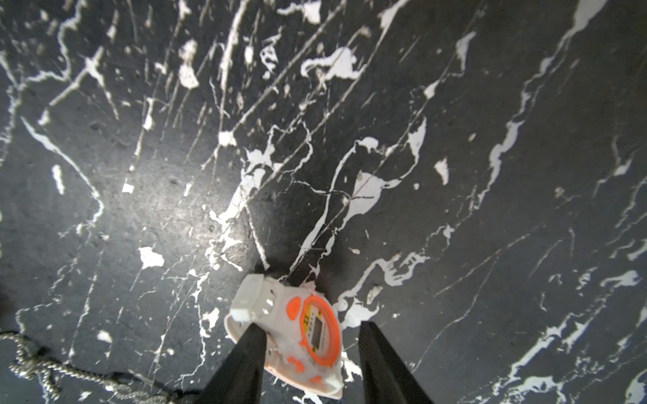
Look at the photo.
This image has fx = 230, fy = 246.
How far is the spot at <124, 377> from me, looking through this camera in centimetres? Just the number. 12.1
How far is the spot at <565, 246> from where the picture was taken in centimetres? Just the number. 11.8
how far away is the spot at <524, 348> from the camera in this shot
(Unit: centimetres) Just the number. 13.8
Measure how far the spot at <552, 246> and the spot at <158, 29> are from each other. (Unit: centimetres) Just the number. 19.7
Compute the depth of the spot at <458, 142> in camera coordinates. (Unit: centimetres) Just the number. 9.8
Estimate depth: the spot at <158, 29>. (Unit: centimetres) Just the number. 7.8
